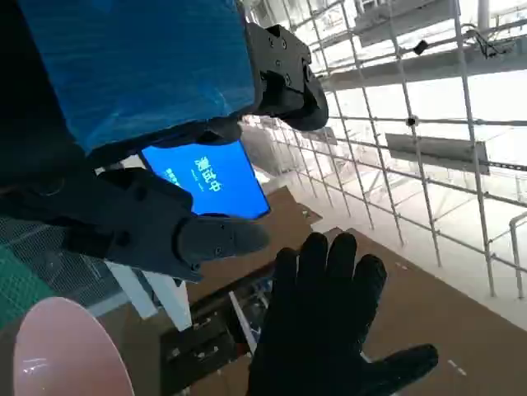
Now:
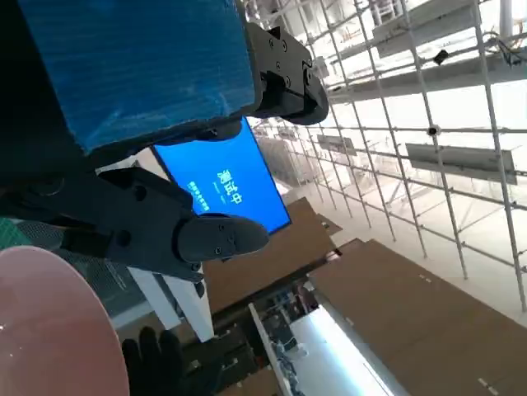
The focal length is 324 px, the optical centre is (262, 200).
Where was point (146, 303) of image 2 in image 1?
[123, 293]
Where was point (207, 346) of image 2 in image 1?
[188, 336]
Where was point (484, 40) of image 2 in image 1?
[462, 32]
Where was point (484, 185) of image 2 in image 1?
[459, 175]
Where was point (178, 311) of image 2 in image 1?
[155, 301]
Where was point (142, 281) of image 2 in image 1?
[117, 273]
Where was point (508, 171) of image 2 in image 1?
[482, 161]
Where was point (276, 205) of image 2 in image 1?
[255, 193]
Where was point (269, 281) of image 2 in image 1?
[250, 270]
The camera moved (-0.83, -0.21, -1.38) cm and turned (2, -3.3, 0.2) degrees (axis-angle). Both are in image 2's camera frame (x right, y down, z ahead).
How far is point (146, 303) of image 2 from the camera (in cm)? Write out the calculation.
In image 1: (123, 293)
Lens distortion: small
Without the rotation = (123, 293) rotated by (-2, 3.3, -0.2) degrees = (144, 304)
Disparity in x = 144 - 146 = -2 px, too small to triangulate
Estimated depth ≈ 115.2 cm
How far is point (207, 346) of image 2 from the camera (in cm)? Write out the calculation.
In image 1: (188, 336)
Lens distortion: small
Without the rotation = (188, 336) rotated by (-2, 3.3, -0.2) degrees = (207, 348)
Disparity in y = 348 - 346 = 2 px, too small to triangulate
Estimated depth ≈ 252.2 cm
